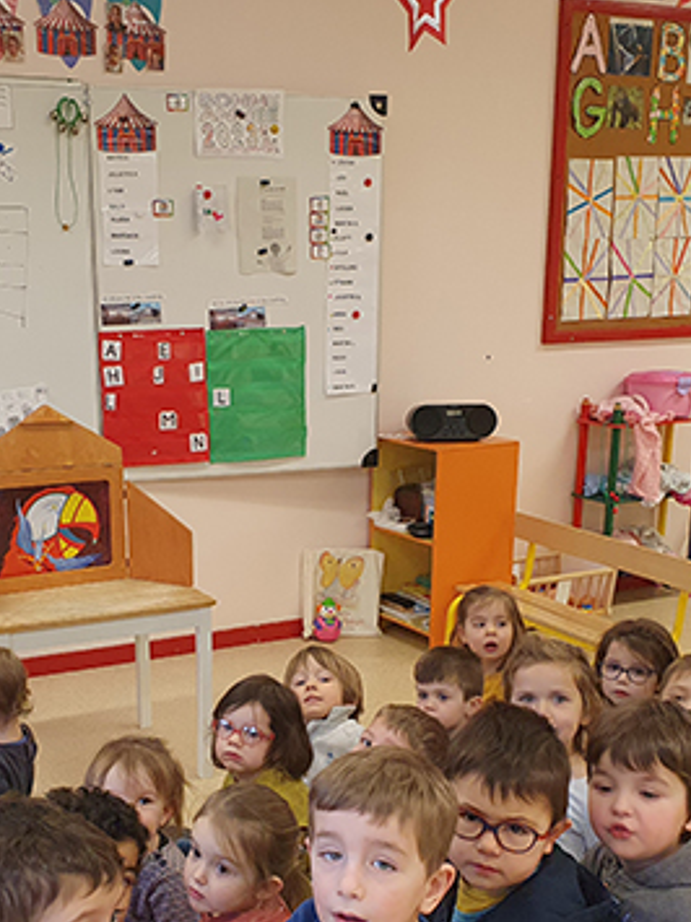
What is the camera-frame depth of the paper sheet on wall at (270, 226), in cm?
479.7
